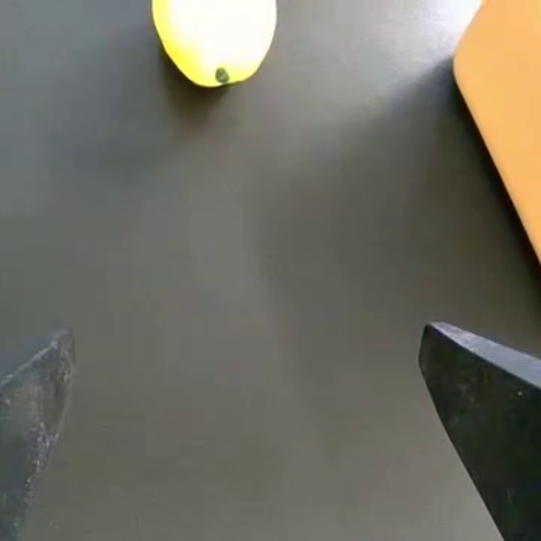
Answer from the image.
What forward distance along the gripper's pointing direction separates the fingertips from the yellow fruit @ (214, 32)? about 4.7 inches
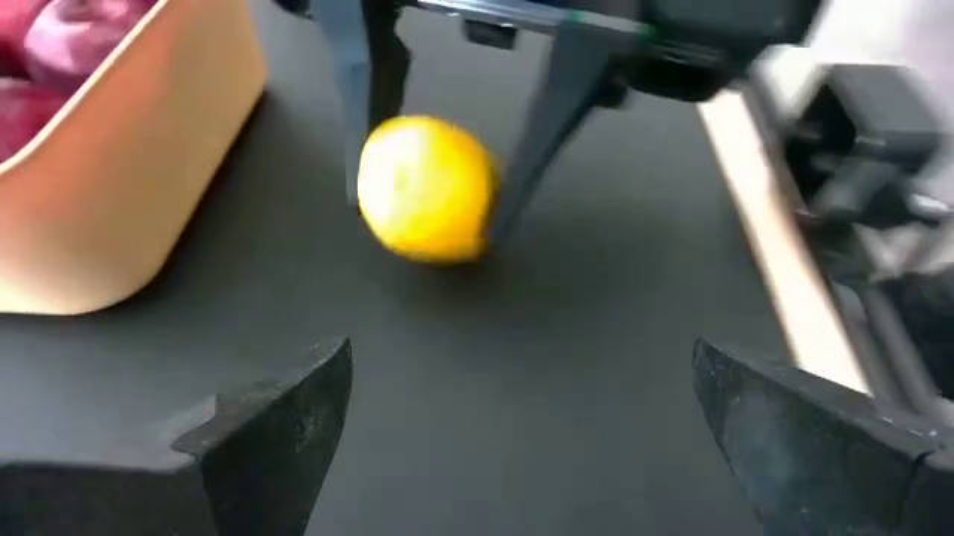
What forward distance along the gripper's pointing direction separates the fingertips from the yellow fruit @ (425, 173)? about 2.2 inches
